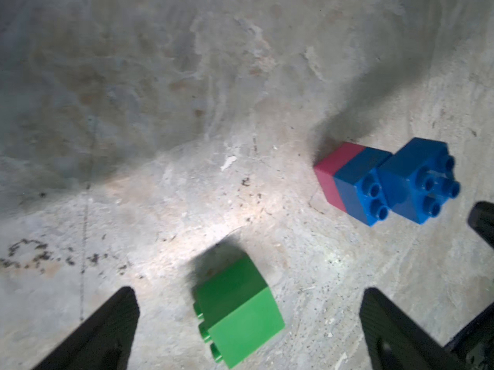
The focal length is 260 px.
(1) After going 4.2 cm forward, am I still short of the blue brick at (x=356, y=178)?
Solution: Yes
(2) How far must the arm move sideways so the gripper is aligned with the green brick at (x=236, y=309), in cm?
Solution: 0.7 cm to the left
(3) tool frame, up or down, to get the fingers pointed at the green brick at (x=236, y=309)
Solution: Down
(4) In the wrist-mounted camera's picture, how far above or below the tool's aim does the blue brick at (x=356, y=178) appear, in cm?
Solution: 0.4 cm up
